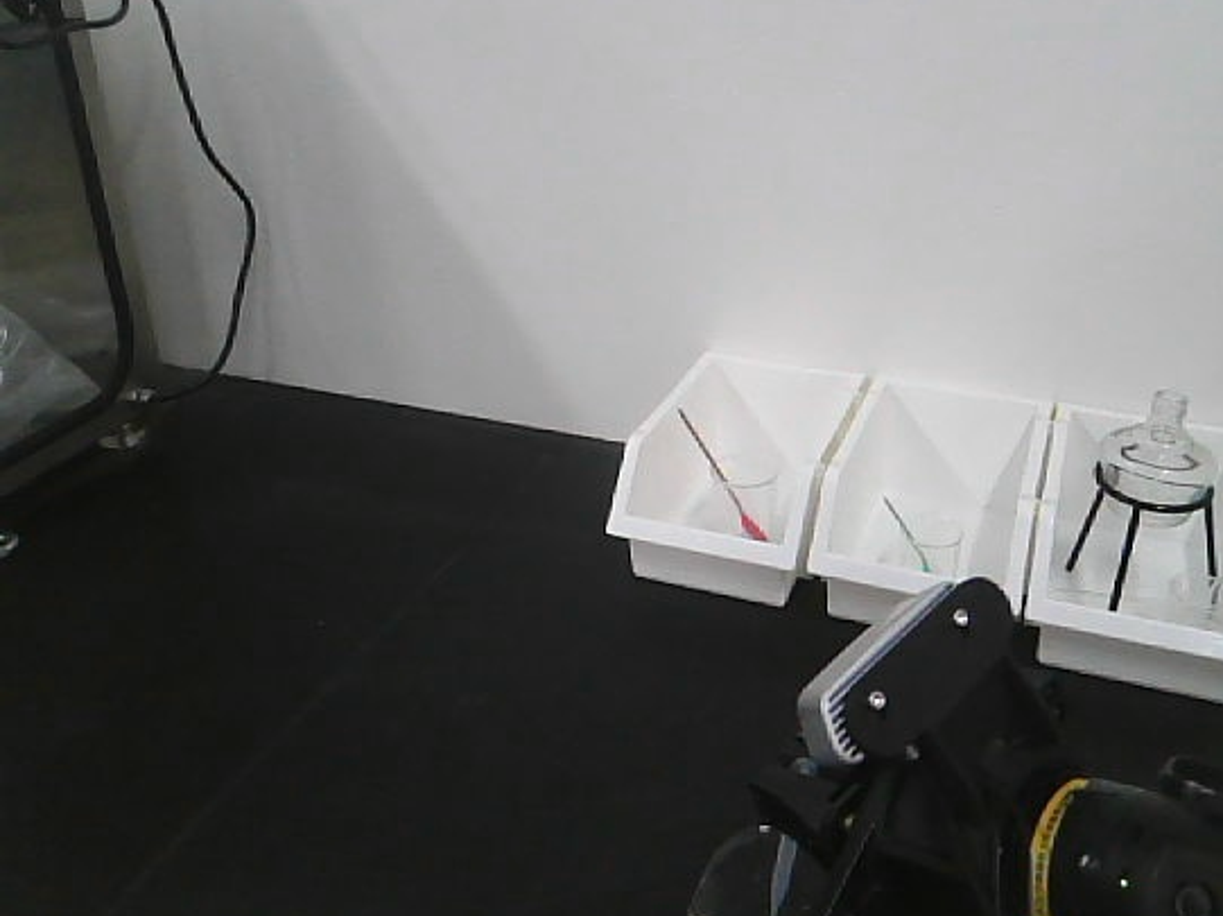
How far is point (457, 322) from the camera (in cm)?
112.6
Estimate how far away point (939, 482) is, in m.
1.003
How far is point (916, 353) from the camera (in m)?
0.976
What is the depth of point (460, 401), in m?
1.164
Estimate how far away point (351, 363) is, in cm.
120.4
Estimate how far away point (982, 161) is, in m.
0.898
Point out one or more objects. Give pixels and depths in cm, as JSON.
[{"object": "black power cable", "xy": [193, 93], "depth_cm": 113.3}, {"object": "clear round-bottom glass flask", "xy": [1158, 455], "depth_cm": 81.9}]
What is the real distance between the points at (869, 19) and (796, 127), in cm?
10.6
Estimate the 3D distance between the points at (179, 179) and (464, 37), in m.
0.399
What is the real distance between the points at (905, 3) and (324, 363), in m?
0.727
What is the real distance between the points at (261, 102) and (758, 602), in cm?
71.5
